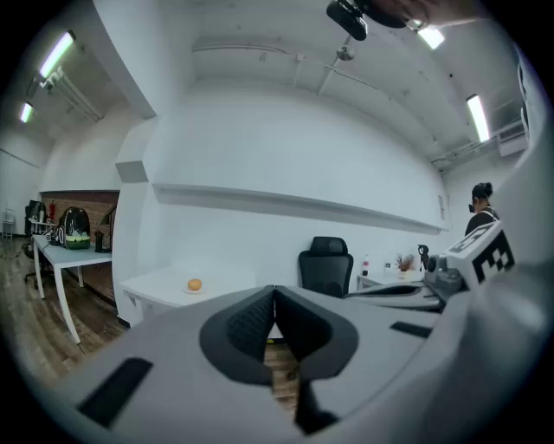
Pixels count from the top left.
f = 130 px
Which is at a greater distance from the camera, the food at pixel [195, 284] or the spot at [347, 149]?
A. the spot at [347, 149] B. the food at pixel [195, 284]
A.
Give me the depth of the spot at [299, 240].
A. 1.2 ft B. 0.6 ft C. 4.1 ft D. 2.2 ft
C.
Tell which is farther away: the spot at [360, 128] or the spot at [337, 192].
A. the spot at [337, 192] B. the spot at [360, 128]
B.
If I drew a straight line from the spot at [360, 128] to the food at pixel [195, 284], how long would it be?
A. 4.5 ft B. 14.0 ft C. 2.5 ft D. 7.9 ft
D.
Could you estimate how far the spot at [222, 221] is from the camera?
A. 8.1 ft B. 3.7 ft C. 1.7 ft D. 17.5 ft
B.
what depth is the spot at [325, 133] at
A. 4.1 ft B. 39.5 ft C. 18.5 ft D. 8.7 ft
A.
